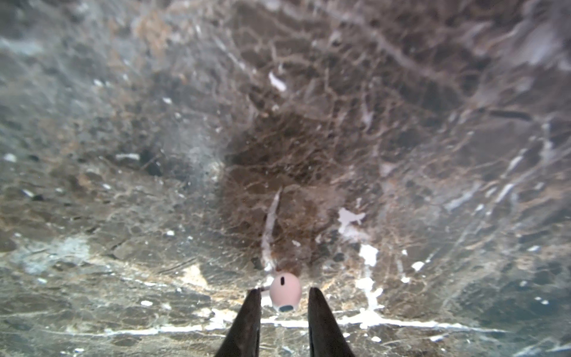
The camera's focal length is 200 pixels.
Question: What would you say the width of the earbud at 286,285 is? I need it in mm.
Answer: 14 mm.

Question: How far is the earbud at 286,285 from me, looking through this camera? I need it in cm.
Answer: 8.9 cm.

